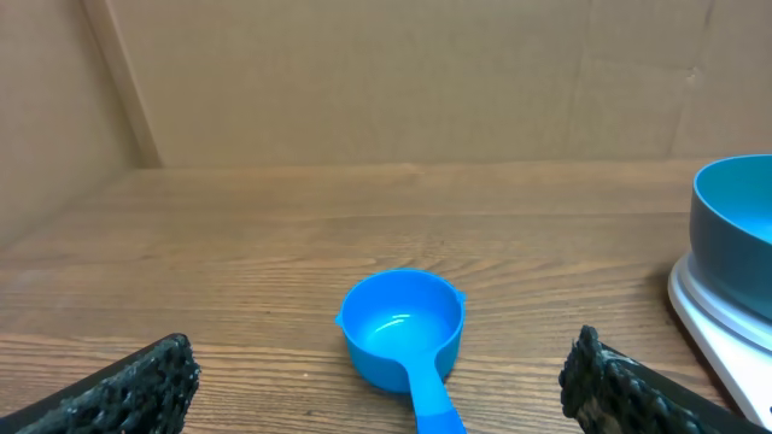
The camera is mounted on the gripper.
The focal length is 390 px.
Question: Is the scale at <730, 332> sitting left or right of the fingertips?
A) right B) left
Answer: A

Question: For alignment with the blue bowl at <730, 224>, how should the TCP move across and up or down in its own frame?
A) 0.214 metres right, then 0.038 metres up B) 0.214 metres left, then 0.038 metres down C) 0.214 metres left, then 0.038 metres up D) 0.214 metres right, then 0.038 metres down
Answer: D

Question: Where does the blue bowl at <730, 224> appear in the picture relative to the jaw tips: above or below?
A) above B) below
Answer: A

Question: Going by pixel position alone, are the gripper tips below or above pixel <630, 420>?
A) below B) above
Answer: B

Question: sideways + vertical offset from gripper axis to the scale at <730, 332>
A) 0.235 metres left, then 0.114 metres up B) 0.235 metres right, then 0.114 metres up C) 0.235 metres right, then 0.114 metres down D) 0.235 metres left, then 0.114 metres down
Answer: C

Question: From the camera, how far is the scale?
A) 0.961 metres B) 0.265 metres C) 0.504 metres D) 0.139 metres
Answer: B

